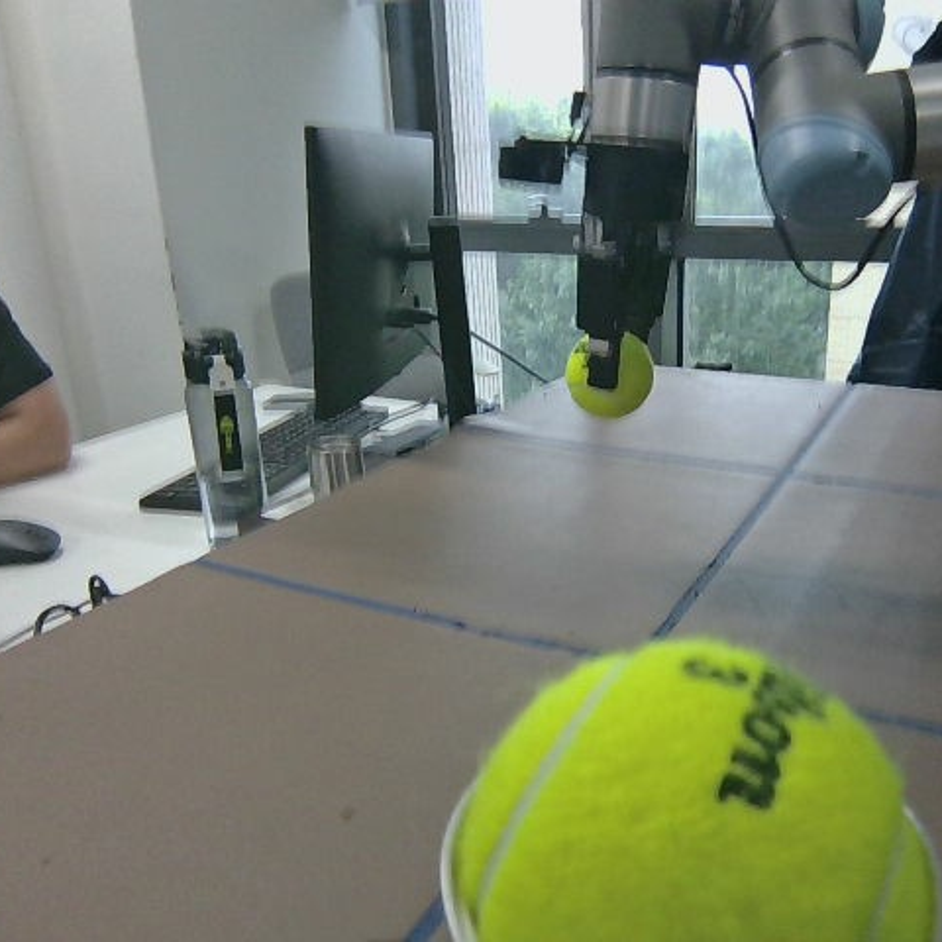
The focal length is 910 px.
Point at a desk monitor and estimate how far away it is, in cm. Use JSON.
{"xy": [369, 177], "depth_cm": 108.1}
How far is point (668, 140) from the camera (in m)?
0.60
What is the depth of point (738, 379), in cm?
134.1
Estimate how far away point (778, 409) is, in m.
1.19
